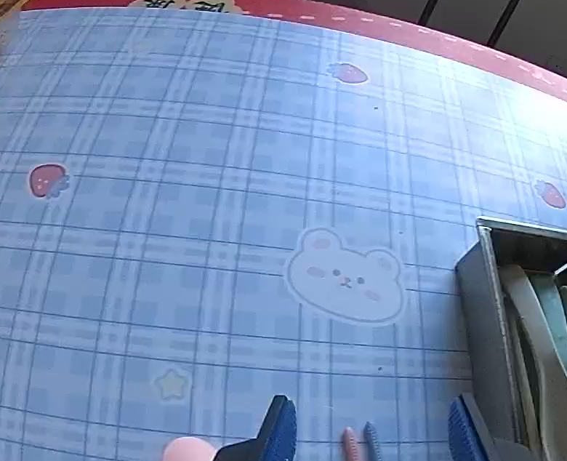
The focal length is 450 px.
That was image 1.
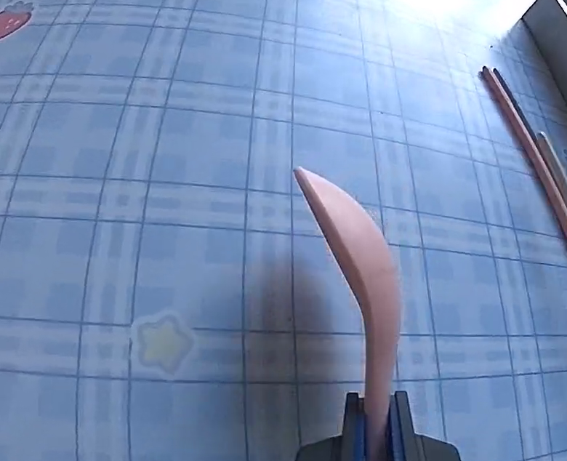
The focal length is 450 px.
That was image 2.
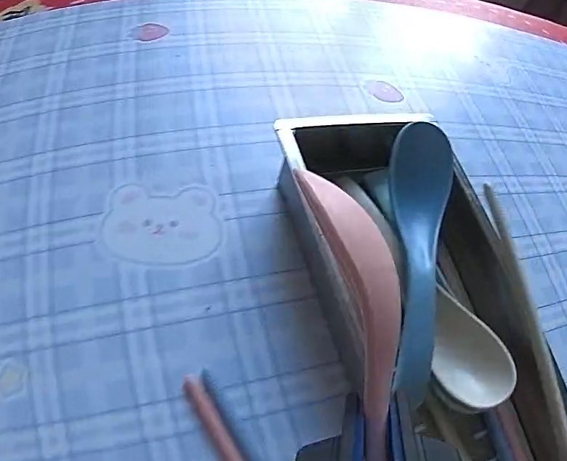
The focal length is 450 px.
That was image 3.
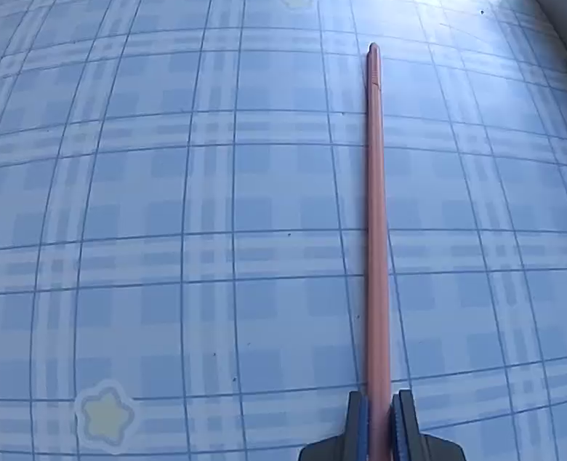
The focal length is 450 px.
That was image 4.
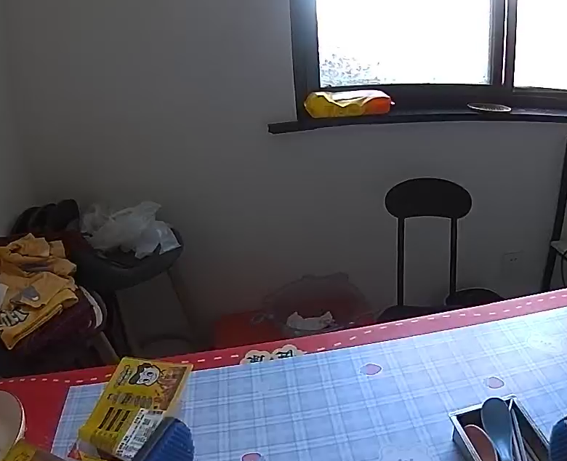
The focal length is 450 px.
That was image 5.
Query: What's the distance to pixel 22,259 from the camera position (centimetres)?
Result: 94.1 cm
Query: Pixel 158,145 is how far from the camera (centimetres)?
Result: 127.3 cm
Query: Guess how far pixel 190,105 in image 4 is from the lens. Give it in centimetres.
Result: 16.6 cm
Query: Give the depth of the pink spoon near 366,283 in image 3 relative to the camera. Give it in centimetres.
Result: 11.0 cm
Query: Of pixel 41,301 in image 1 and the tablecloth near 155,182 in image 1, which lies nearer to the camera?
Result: Pixel 41,301 in image 1
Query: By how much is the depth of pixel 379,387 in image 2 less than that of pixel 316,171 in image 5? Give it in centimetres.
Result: 123.9 cm
